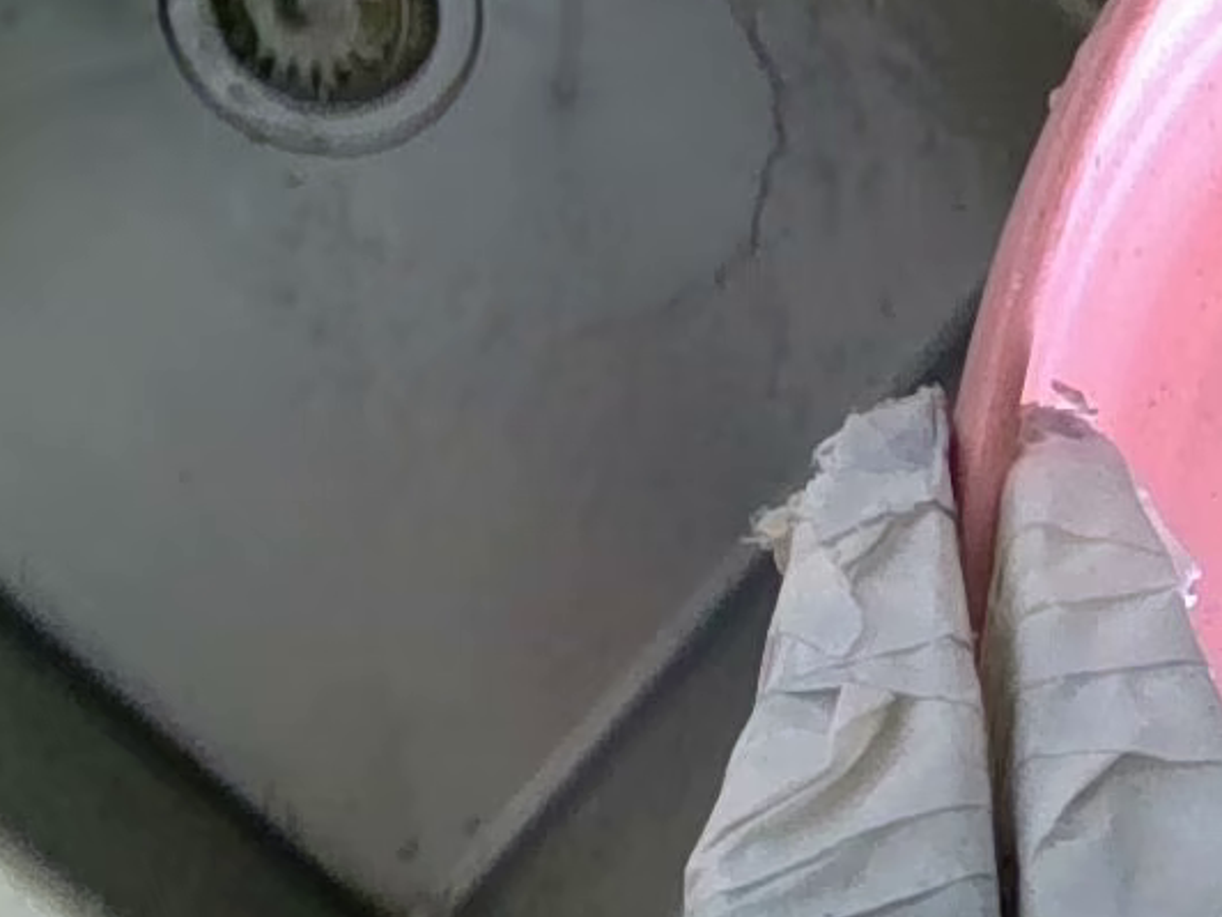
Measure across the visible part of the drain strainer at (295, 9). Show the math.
Physical size ≈ 11.5 cm
Endpoints: (164, 9), (476, 9)
Size in the image = 476 − 164 = 312 px
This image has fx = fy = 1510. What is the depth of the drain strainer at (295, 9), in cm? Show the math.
Distance from the camera = focal length × physical size / size in the image = 1510 × 11.5 / 312 = 55.7 cm
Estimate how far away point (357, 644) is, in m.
0.549
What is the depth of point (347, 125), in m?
0.576
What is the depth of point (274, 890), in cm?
51.1
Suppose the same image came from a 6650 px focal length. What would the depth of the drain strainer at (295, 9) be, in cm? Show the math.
Distance from the camera = focal length × physical size / size in the image = 6650 × 11.5 / 312 = 245.1 cm
